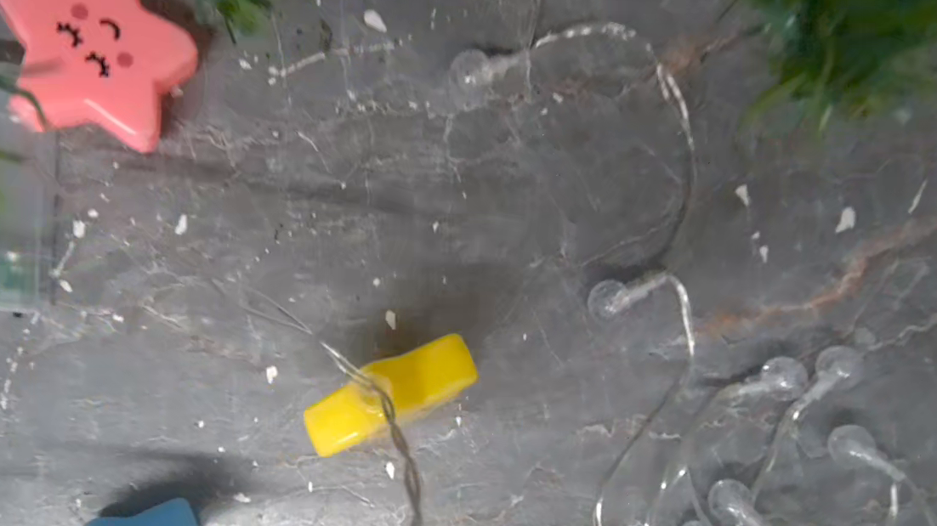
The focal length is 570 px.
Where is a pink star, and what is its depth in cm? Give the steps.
Pixel: (108, 57)
Edges: (22, 68), (194, 41)
Apparent size = √((194 − 22)² + (68 − 41)²) = 174 px
Physical size ≈ 5.5 cm
Depth = focal length × physical size ÷ apparent size = 570 × 5.5 ÷ 174 = 18.0 cm
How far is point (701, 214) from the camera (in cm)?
23.3
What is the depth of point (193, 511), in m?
0.224
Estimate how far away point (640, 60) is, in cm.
22.5
